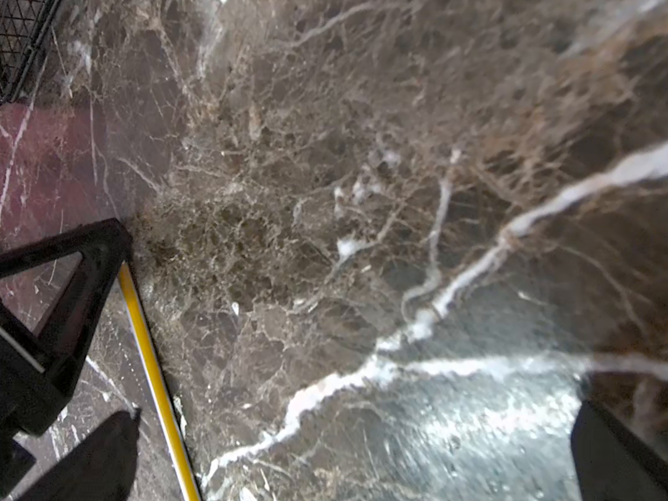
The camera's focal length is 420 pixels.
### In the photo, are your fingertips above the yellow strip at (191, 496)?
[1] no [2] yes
2

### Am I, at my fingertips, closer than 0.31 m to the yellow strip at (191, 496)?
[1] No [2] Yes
2

